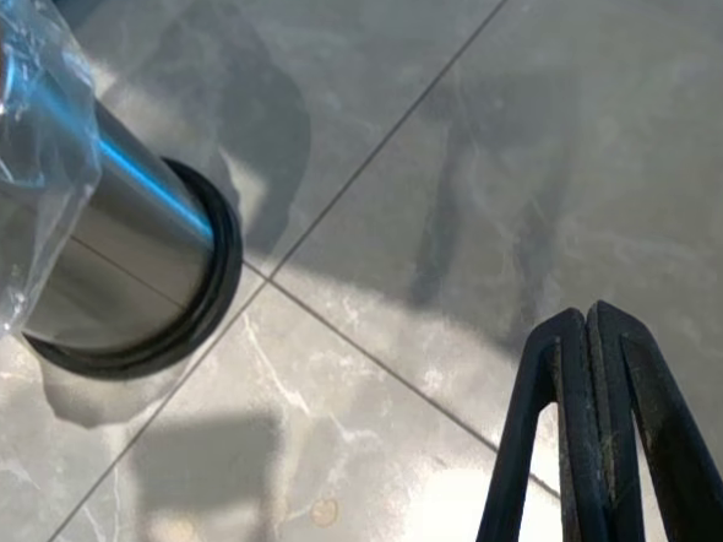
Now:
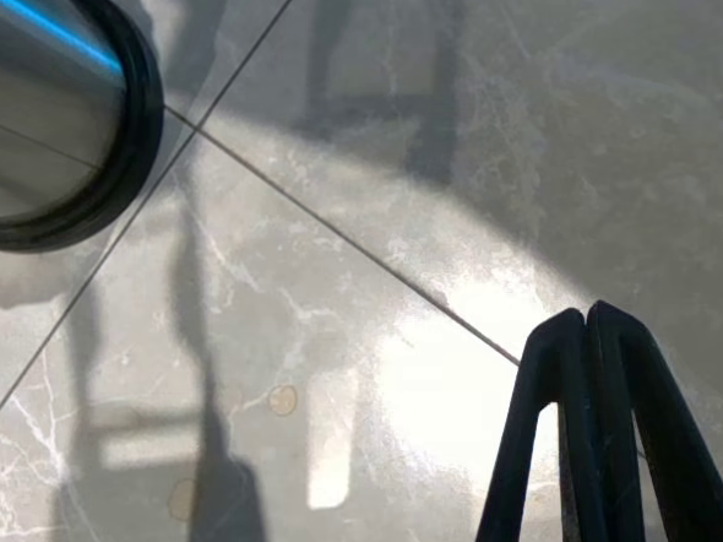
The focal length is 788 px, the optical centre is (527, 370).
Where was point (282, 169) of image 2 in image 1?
[337, 313]
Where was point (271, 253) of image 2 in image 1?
[323, 382]
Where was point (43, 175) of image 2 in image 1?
[140, 312]
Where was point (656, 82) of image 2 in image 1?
[655, 243]
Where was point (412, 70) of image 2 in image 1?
[451, 234]
